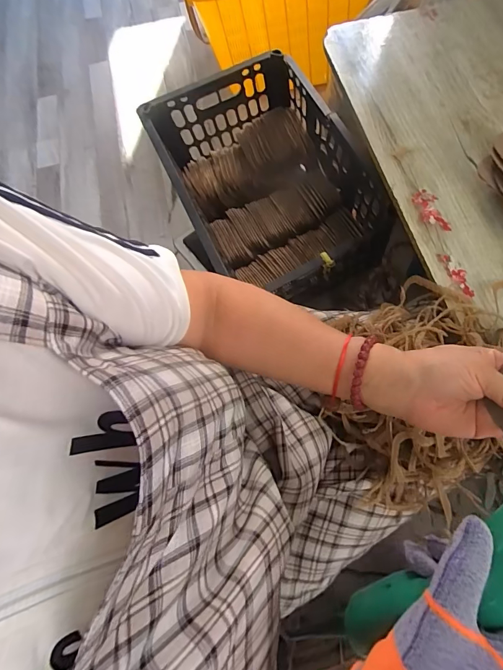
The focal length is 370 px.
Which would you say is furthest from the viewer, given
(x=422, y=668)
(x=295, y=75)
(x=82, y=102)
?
(x=82, y=102)

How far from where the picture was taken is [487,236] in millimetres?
430

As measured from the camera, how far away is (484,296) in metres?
0.41

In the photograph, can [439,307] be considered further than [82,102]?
No

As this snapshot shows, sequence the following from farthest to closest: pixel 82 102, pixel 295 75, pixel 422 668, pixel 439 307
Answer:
1. pixel 82 102
2. pixel 295 75
3. pixel 439 307
4. pixel 422 668

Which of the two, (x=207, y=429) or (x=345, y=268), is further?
(x=345, y=268)

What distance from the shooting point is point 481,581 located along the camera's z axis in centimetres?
21.0

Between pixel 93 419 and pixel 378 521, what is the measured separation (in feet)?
1.10

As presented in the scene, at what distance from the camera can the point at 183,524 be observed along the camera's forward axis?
24.5 cm

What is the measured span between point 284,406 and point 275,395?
0.01m

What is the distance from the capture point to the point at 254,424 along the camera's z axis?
39.4 cm

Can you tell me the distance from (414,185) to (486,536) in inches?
16.82

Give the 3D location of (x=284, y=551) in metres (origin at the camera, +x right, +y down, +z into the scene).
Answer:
(0.031, 0.150, 0.297)

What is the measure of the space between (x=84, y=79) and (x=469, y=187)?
1.71 m

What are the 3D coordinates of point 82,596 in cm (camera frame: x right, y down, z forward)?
(-7.0, 11.3, 20.7)

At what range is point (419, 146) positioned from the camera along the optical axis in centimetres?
47.9

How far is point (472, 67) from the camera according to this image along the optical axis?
19.65 inches

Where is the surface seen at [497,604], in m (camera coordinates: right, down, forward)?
(0.146, 0.152, 0.220)

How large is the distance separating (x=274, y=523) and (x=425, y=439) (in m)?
0.18

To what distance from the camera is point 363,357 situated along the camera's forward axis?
30.5 cm

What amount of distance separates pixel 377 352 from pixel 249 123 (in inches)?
29.24

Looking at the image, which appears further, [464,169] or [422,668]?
[464,169]

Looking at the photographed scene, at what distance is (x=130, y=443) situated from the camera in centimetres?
24.0
